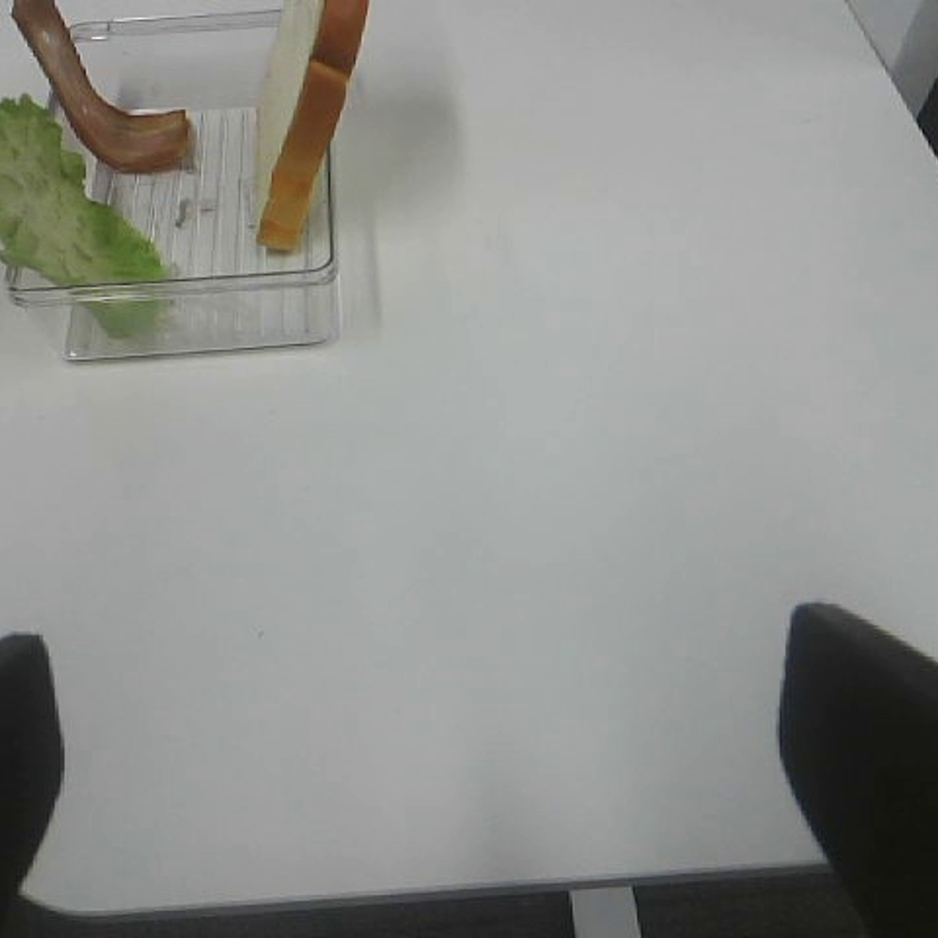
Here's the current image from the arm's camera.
Gripper-view vertical move to the bacon strip: up
end-effector offset to the bread at column 319, row 30: left by 1.0 in; up by 3.2 in; forward by 11.9 in
lateral correction for the bacon strip: left
